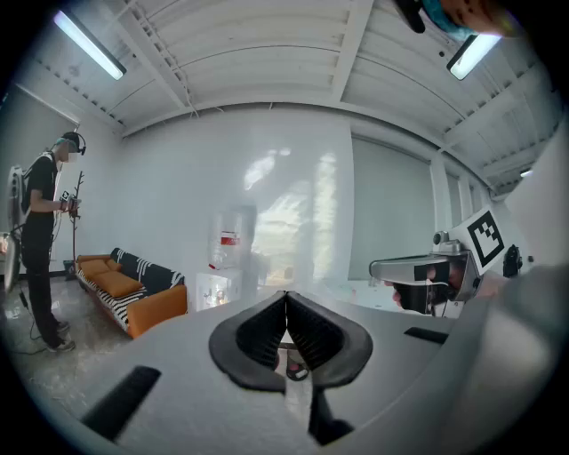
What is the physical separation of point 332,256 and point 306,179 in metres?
0.767

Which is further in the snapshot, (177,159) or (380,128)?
(177,159)

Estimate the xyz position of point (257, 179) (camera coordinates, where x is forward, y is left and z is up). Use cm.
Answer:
(126.3, 26.6, 46.6)

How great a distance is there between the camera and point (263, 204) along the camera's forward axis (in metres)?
1.239

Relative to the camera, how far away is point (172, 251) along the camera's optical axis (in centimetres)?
122.9

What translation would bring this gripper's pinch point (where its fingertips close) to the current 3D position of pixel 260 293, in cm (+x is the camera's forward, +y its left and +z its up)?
(105.9, 22.8, -57.7)

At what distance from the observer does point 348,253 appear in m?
1.179

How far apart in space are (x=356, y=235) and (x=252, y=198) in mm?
1095

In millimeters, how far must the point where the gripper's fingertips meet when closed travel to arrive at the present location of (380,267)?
128

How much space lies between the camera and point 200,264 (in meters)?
1.208

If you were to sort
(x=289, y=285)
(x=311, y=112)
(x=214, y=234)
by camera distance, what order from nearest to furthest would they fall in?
(x=214, y=234)
(x=289, y=285)
(x=311, y=112)

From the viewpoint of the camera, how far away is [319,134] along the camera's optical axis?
4.232 ft

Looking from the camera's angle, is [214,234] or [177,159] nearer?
[214,234]

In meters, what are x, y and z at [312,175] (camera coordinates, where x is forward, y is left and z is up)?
(1.251, -0.273, 0.499)

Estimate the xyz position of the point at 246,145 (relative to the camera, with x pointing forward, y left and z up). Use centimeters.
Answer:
(130.3, 41.1, 88.4)

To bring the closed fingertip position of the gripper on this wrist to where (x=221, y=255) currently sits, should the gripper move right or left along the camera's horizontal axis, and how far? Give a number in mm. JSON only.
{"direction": "left", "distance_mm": 475}

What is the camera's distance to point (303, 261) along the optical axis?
118.4 centimetres

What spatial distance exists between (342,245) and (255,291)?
91.8cm

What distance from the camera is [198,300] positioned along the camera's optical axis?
869mm

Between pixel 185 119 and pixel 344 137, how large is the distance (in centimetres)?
223.5

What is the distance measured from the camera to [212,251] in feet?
3.057

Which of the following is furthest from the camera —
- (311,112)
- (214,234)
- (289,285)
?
(311,112)

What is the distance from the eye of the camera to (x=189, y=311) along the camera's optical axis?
3.792 feet

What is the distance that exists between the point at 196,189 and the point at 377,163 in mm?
2139

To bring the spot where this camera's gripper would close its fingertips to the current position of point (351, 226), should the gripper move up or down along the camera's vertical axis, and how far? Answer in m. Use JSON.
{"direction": "up", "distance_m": 0.056}

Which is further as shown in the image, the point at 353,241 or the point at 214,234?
the point at 353,241

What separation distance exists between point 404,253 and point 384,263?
5.537 feet
